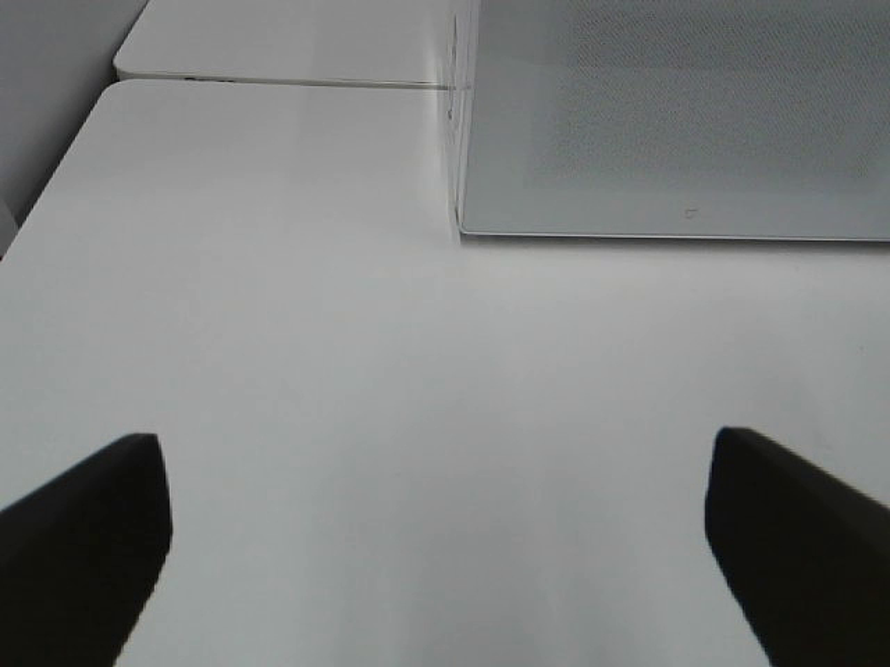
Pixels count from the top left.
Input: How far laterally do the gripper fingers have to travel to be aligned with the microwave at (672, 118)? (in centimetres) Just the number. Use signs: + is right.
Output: +15.0
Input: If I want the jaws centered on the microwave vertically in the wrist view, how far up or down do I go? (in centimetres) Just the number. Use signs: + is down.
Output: -2.7
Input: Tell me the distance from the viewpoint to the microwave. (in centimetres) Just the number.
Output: 43.6
